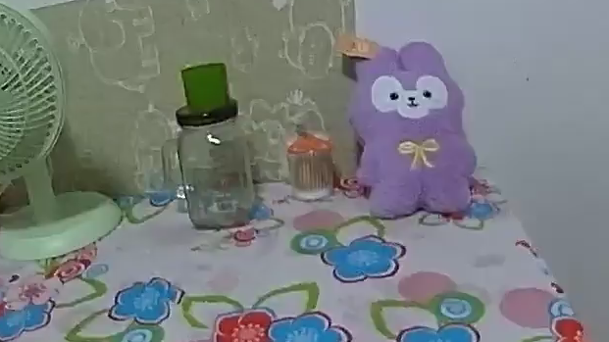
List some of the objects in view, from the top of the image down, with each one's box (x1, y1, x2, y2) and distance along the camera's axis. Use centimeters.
- purple plush toy: [349, 42, 477, 218]; 68.1 cm
- glass jar: [176, 100, 256, 229]; 67.1 cm

